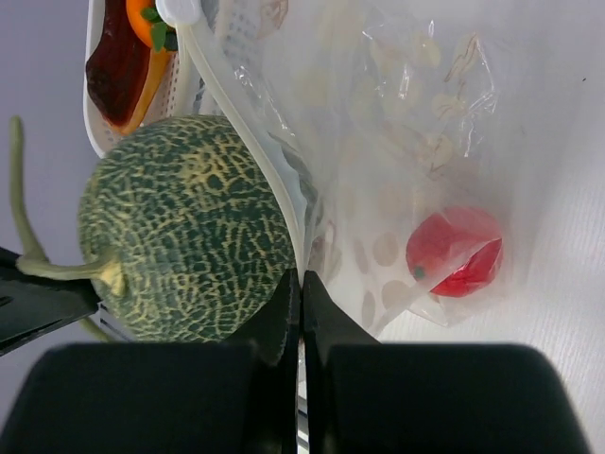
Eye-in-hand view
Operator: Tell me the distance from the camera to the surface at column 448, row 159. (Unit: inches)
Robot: 12.3
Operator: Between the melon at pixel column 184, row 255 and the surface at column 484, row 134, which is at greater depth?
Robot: surface at column 484, row 134
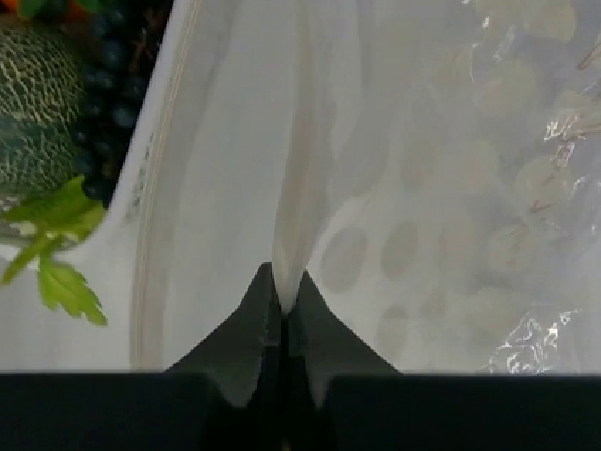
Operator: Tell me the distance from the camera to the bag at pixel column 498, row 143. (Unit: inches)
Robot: 11.7
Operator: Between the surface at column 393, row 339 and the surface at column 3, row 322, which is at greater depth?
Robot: surface at column 3, row 322
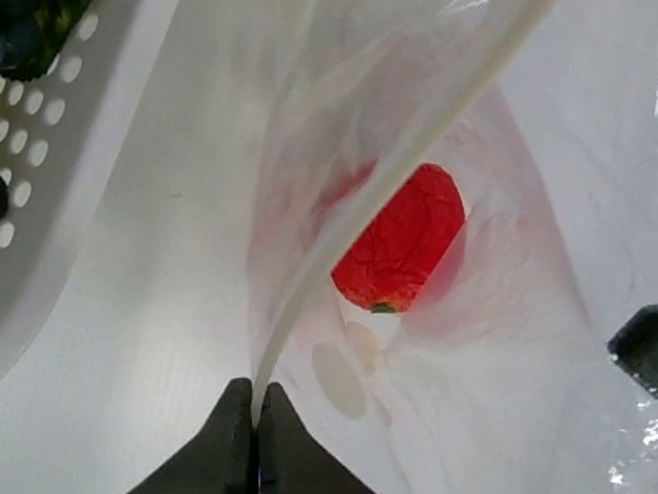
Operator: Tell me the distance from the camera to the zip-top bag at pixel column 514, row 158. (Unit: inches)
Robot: 14.5
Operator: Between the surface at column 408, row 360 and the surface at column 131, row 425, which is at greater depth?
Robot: surface at column 408, row 360
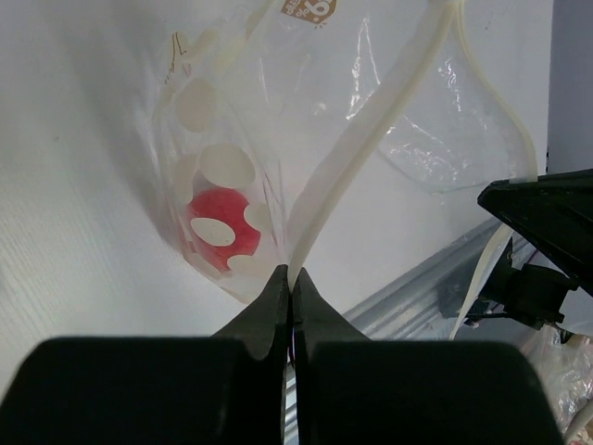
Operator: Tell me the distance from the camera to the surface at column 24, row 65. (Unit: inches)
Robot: 9.8
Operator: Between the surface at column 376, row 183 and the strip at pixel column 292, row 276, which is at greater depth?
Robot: surface at column 376, row 183
